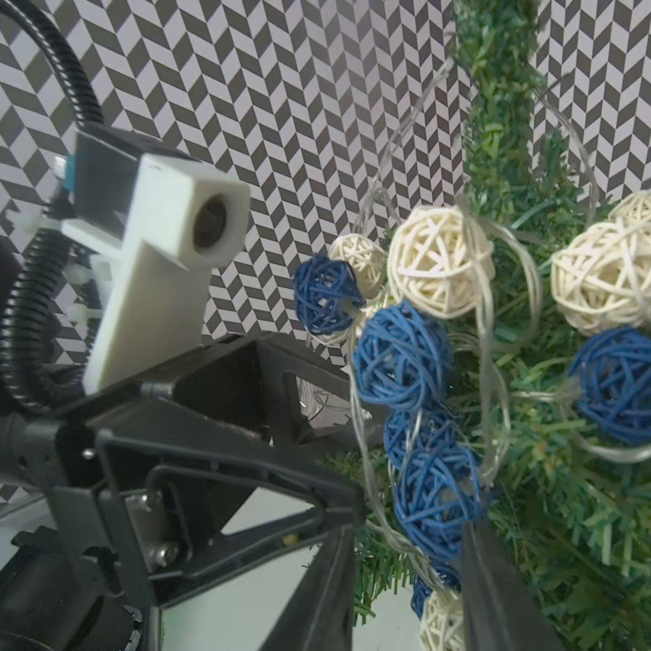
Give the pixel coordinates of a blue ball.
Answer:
column 435, row 502
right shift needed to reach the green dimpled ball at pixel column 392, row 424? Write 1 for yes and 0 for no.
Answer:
Not in view
